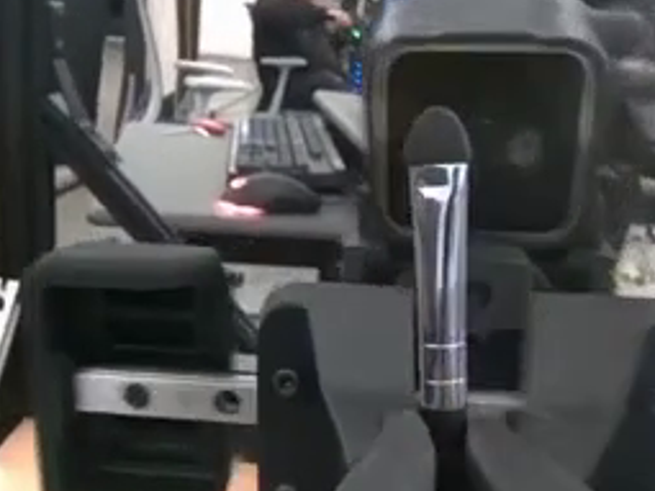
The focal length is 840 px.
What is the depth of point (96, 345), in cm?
17.8
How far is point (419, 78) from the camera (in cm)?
16.9
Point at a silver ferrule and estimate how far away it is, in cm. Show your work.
Position in the image: (440, 183)
Edges: (439, 165), (439, 410)
Apparent size = 410 - 165 = 245 px
Real size: about 3.1 cm
Depth = focal length * real size / apparent size = 840 * 3.1 / 245 = 10.6 cm
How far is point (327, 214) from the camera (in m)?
0.999
